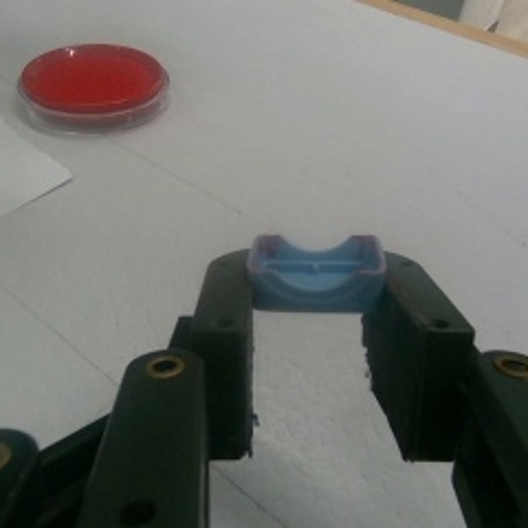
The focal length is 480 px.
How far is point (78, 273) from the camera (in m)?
0.182
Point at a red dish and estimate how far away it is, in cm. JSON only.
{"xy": [93, 80], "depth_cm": 25.9}
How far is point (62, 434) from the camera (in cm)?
13.9
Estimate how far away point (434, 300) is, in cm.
7.4
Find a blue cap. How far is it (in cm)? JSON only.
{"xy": [313, 273], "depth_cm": 8.1}
